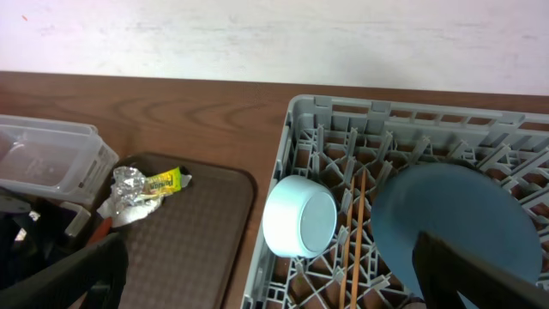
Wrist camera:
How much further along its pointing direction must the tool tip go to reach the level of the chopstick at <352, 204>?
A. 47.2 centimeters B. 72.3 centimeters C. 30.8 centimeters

C.

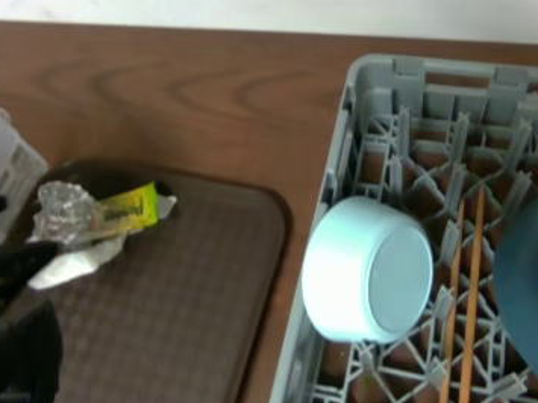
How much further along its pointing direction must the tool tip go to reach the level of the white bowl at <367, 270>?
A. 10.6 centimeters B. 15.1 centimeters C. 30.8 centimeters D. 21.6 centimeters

D.

